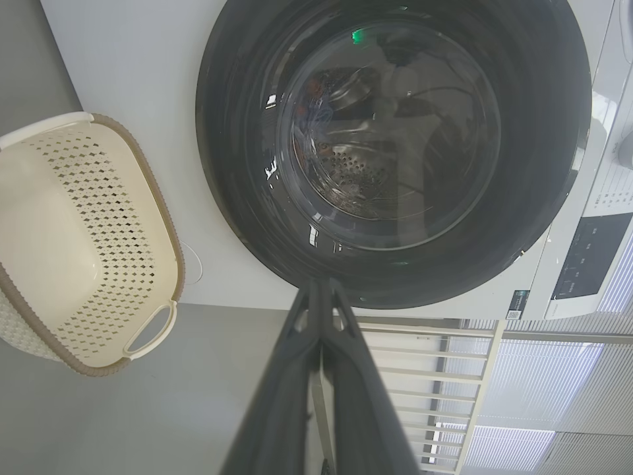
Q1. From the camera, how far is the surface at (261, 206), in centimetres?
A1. 44.4 centimetres

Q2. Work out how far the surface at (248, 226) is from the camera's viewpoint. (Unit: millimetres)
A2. 460 millimetres

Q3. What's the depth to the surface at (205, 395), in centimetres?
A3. 82.1 centimetres

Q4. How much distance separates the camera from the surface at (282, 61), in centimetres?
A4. 37.3 centimetres

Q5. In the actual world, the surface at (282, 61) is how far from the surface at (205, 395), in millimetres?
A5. 785 millimetres

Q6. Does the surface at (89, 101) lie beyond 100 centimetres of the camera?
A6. no

